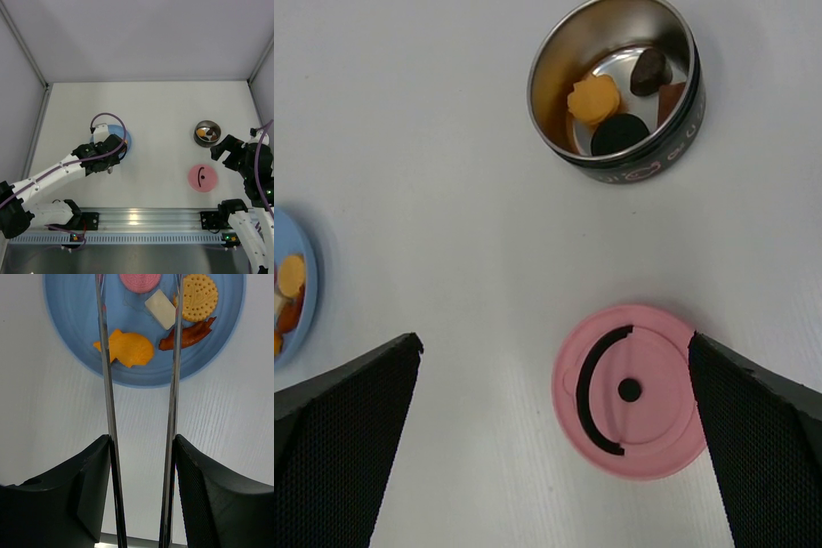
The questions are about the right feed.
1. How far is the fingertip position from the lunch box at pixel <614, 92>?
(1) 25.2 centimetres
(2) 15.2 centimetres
1
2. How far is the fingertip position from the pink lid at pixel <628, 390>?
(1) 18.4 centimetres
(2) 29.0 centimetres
1
